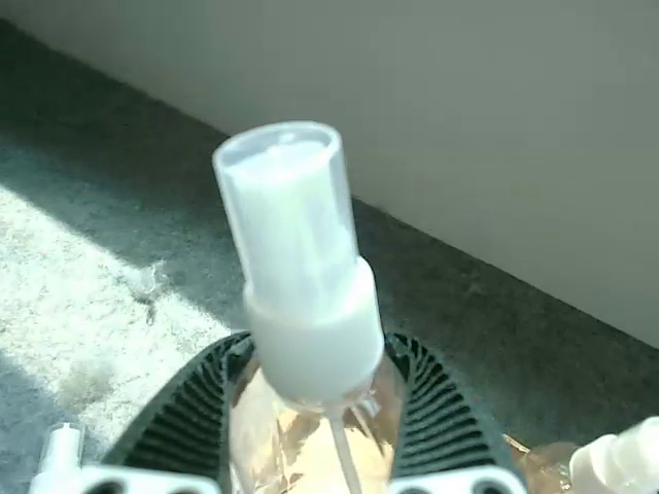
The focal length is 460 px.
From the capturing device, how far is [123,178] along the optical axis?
381mm

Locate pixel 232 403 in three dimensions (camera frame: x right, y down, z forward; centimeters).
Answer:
(-2.3, 3.3, 9.9)

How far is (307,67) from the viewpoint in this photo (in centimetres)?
35.1

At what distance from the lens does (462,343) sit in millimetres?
322

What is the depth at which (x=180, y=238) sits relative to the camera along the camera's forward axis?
34.8cm

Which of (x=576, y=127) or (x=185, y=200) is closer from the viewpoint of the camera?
(x=576, y=127)

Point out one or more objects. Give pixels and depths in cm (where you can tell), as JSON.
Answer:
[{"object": "pale wall", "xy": [495, 122], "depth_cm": 30.3}, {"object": "clear bottle", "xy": [309, 432]}]

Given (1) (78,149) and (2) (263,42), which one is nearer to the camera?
(2) (263,42)

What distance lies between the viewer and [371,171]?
14.98 inches

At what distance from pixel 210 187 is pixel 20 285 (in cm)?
15.1

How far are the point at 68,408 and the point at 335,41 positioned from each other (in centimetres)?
28.3

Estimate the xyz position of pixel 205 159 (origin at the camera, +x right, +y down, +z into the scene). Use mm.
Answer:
(-121, -78, 411)

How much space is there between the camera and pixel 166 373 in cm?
27.7

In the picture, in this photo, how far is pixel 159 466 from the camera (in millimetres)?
77

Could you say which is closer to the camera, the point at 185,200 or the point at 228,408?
the point at 228,408

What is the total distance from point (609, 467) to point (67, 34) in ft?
1.865

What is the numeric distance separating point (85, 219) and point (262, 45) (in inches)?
7.37

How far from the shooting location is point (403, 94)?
0.324m
